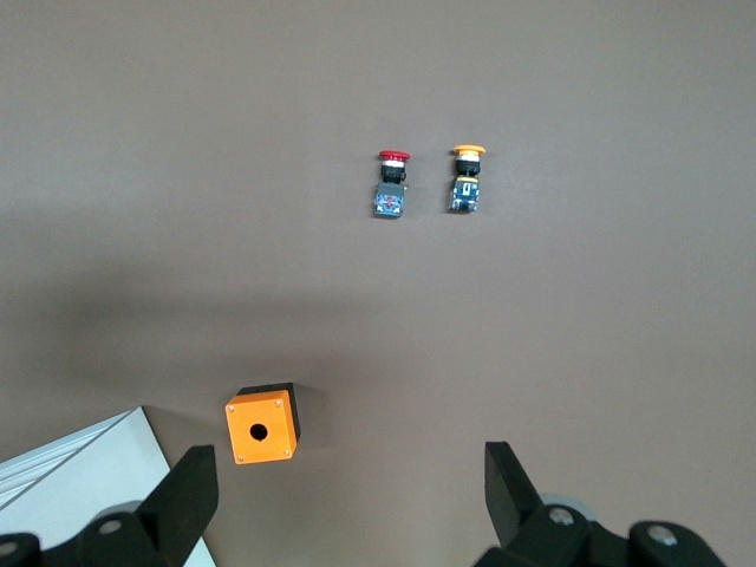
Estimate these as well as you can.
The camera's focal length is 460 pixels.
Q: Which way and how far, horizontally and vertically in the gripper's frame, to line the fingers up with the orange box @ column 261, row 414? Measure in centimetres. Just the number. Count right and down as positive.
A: -13, 14
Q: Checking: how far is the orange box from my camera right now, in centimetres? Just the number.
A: 55
